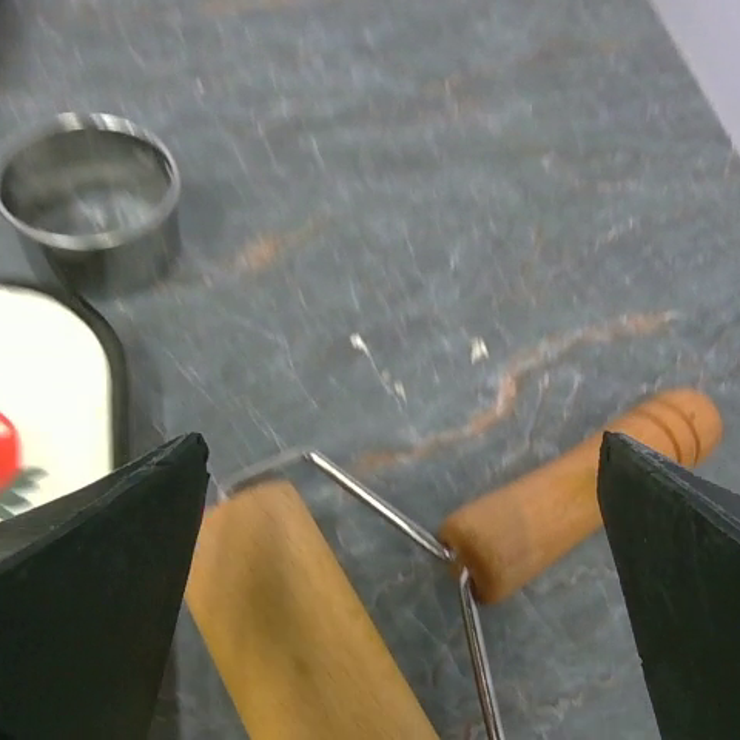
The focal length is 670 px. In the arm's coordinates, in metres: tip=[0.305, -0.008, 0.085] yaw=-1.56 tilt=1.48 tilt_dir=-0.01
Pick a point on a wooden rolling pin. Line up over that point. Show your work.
Wooden rolling pin: at (316, 686)
Going straight down, the gripper lands at: (356, 558)
Offset right in the picture ≈ -0.012 m
Offset up in the picture ≈ -0.044 m
Picture right, in the arm's axes = (cos(yaw), sin(yaw)) = (cos(-1.56), sin(-1.56)) = (0.011, -1.000)
Picture up, in the arm's axes = (-sin(yaw), cos(yaw)) = (1.000, 0.011)
Move = offset right * picture right + offset up * picture up = -0.012 * (0.011, -1.000) + (-0.044) * (1.000, 0.011) = (-0.044, 0.012) m
Goal = tip + move = (0.305, -0.008) + (-0.044, 0.012) = (0.261, 0.004) m
Length of the move = sqrt((-0.044)^2 + 0.012^2) = 0.046 m
Lined up before the move (within 0.02 m)? 0.046 >= 0.02, so no
